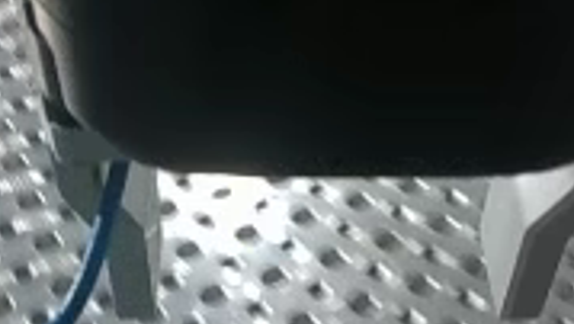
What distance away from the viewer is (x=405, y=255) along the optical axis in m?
0.302

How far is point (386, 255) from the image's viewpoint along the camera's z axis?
302 mm

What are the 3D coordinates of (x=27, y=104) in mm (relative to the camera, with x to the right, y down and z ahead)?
(-94, -21, 353)

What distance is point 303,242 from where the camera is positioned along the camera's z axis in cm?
30.5

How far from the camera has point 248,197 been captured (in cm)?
32.0

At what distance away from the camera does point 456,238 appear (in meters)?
0.309

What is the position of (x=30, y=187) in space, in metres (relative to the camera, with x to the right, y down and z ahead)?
(-0.084, 0.008, 0.319)

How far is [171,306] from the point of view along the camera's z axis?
0.282 m

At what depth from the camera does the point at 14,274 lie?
29.0 centimetres

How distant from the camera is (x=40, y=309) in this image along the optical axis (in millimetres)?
278

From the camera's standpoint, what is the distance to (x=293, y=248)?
11.93 inches
